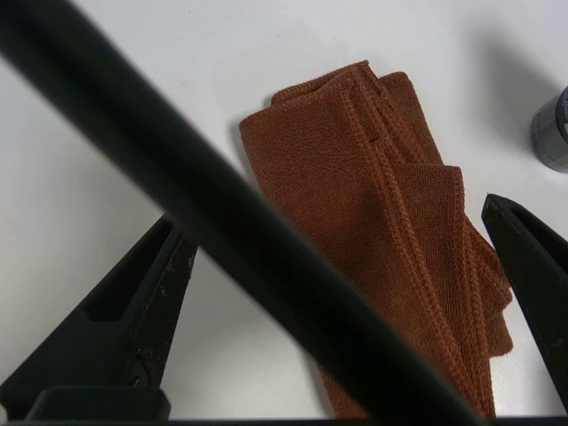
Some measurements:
range to point [265, 365]:
209 mm.
3D dist point [217, 358] to point [368, 169]:
130 mm.
range to point [37, 109]:
247 mm.
point [217, 358] distance from lens:
211 mm.
